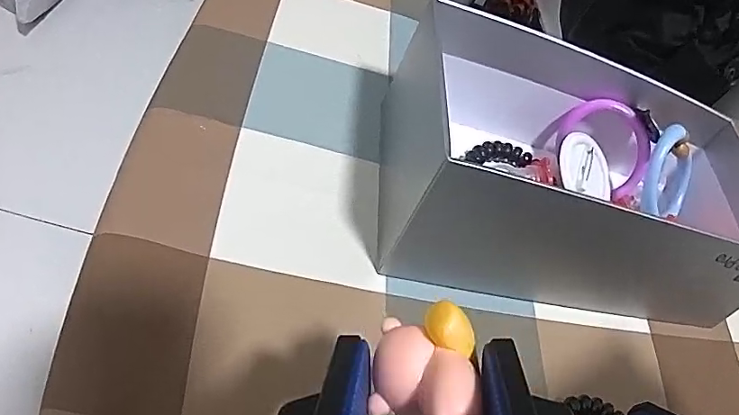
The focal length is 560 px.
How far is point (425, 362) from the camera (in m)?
0.112
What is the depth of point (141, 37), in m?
0.800
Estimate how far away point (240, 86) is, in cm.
22.9
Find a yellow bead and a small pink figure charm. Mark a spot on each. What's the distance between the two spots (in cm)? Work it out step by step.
Yellow bead: at (449, 324), depth ≈ 11.5 cm
Small pink figure charm: at (428, 386), depth ≈ 10.9 cm
Difference in the image plane ≈ 1.2 cm
Depth difference = 11.5 − 10.9 = 0.6 cm
Straight-line distance = √(difference in the image plane² + depth difference²) = √(1.2² + 0.6²) = 1.3 cm
